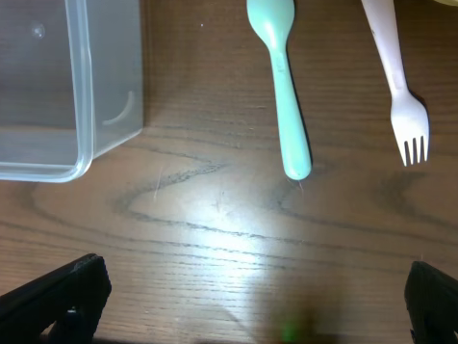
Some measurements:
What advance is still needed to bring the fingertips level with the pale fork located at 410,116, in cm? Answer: 15.5
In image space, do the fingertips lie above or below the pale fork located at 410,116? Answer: below
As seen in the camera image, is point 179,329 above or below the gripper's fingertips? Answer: below
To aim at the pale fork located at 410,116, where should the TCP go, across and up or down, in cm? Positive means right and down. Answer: +11.6, -1.1
